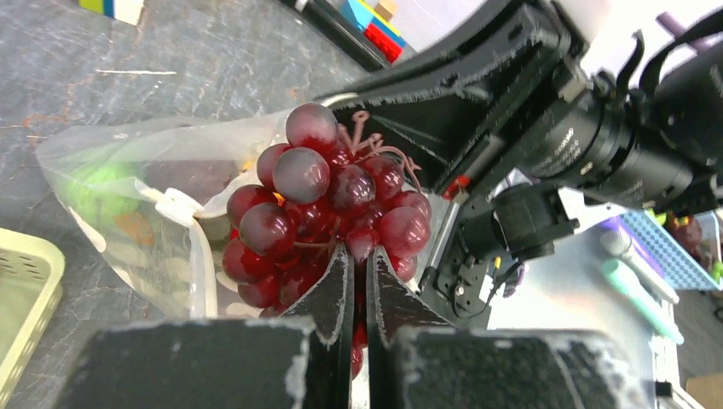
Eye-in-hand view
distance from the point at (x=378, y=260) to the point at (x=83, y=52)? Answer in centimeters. 39.6cm
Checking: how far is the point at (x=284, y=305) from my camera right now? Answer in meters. 0.144m
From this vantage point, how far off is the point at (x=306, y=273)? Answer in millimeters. 141mm
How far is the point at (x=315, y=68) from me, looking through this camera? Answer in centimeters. 49.9cm
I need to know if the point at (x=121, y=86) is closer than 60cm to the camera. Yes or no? yes
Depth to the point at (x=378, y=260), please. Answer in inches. 4.8in
